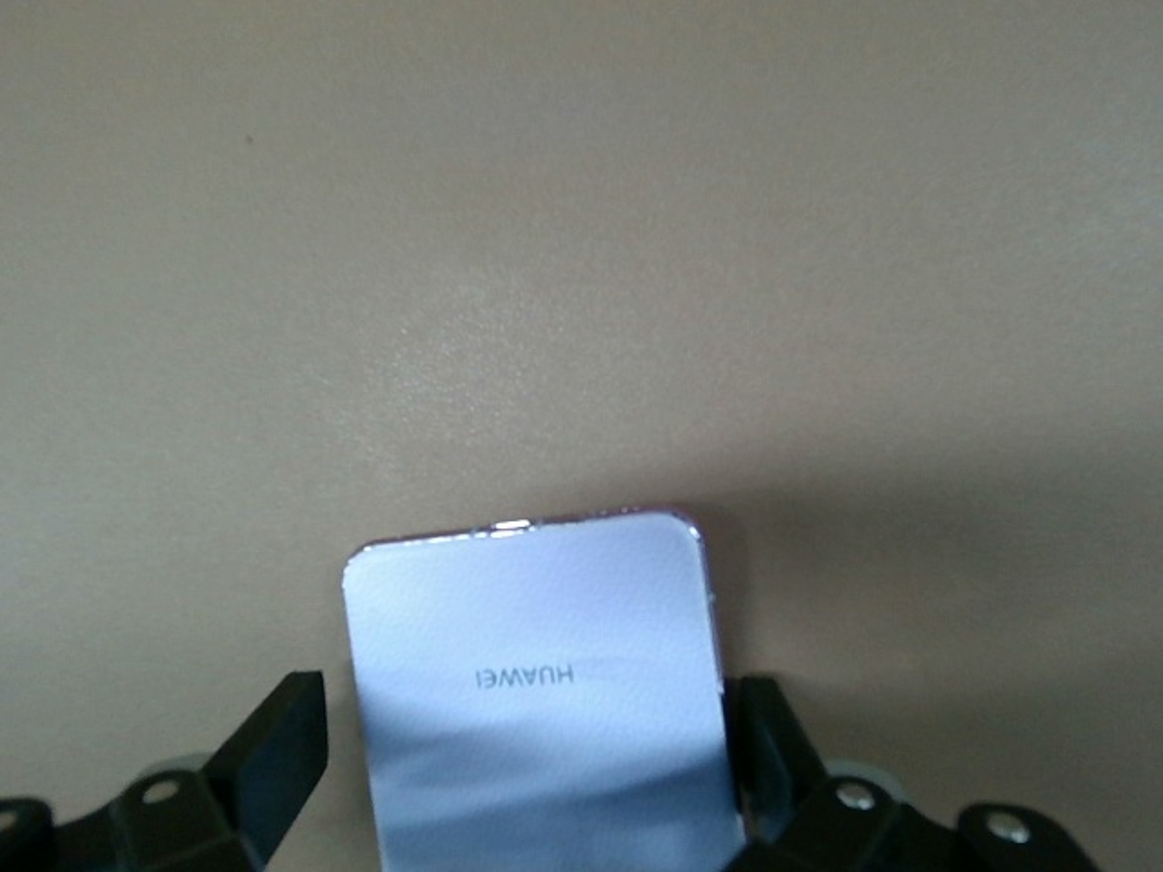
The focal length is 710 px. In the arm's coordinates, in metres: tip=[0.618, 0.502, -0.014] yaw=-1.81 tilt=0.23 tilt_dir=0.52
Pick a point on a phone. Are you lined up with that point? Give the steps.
Phone: at (538, 680)
Spot straight below the gripper: (539, 694)
Gap right in the picture ≈ 0.006 m
Gap up in the picture ≈ 0.011 m
Picture right, in the arm's axes = (cos(yaw), sin(yaw)) = (cos(-1.81), sin(-1.81)) = (-0.237, -0.972)
Picture up, in the arm's axes = (-sin(yaw), cos(yaw)) = (0.972, -0.237)
Move = gap right × picture right + gap up × picture up = 0.006 × (-0.237, -0.972) + 0.011 × (0.972, -0.237) = (0.009, -0.008) m
New position = tip + move = (0.618, 0.502) + (0.009, -0.008) = (0.627, 0.494) m
Length of the move = √(0.009² + (-0.008)²) = 0.012 m
Lined up (within 0.02 m)? 0.012 < 0.02, so yes
